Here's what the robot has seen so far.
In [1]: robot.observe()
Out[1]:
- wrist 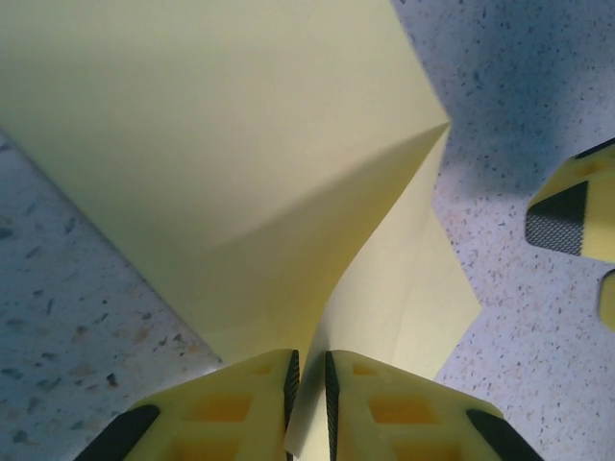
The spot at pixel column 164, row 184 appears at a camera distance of 10 centimetres.
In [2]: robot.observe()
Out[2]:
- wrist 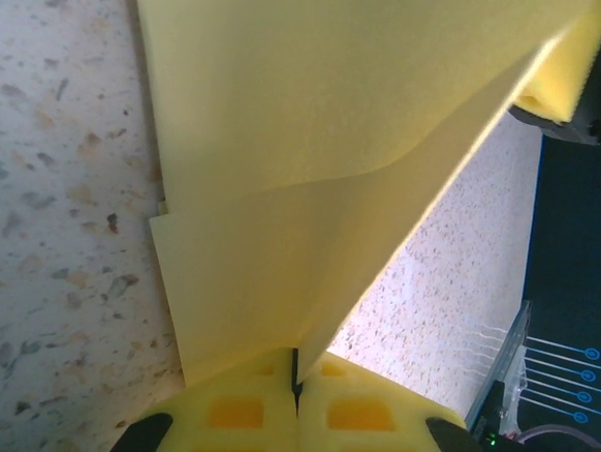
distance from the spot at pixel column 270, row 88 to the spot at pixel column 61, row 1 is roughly 4 centimetres
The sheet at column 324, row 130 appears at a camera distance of 8 centimetres.
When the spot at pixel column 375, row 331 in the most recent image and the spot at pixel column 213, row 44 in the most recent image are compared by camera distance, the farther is the spot at pixel column 375, row 331 in the most recent image.
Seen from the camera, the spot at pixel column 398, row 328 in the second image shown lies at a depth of 19 centimetres.
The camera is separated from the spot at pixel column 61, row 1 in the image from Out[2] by 6 centimetres.
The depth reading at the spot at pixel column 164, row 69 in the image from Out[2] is 7 centimetres.
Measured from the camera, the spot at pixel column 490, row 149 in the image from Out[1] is 17 centimetres away.
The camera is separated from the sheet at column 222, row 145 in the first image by 10 centimetres.
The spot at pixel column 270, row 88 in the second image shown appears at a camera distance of 8 centimetres.
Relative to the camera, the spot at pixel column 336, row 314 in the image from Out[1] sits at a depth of 13 centimetres.
